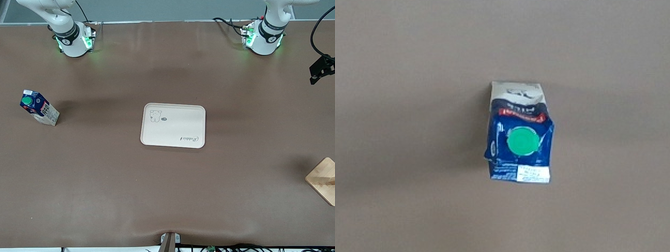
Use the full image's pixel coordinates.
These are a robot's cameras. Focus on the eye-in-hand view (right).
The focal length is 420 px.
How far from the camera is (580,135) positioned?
68.1 centimetres

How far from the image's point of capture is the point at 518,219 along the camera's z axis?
717 millimetres

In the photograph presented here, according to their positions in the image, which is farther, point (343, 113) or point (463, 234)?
point (463, 234)

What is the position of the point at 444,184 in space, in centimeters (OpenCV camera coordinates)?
(-9.8, 9.8, 69.4)

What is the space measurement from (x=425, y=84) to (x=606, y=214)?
376 millimetres

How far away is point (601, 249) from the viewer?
29.12 inches

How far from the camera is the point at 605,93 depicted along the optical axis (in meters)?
0.66

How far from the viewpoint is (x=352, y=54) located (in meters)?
0.63

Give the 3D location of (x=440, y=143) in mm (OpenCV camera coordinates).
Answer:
(-102, 28, 674)

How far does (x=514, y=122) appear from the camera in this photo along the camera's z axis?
47.4 cm

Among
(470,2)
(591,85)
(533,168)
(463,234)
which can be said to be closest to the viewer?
(533,168)

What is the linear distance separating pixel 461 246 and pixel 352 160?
24.3 cm

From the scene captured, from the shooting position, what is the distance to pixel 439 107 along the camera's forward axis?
25.91 inches

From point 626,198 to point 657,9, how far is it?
307mm

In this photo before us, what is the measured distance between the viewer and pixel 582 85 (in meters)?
0.66

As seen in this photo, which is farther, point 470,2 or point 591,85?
point 591,85

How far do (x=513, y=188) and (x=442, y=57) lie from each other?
0.25 m
